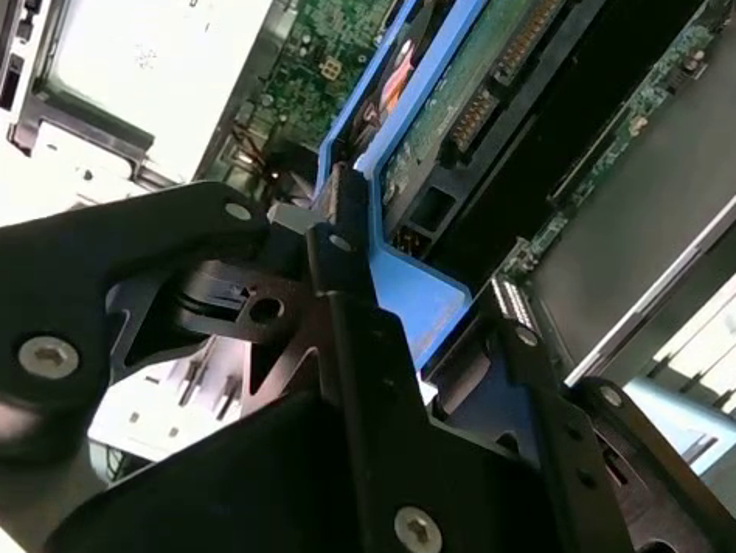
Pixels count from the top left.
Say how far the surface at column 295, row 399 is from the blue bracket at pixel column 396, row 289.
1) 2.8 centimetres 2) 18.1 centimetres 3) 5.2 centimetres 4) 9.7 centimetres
3
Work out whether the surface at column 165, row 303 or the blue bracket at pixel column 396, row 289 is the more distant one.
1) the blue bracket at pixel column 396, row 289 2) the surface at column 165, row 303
1
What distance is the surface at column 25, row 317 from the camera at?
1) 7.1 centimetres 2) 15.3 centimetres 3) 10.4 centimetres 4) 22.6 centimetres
1
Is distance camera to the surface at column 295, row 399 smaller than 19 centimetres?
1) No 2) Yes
2
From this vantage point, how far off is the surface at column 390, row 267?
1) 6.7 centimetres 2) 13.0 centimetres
2
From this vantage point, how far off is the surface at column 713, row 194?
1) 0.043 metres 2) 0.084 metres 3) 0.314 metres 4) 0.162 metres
3
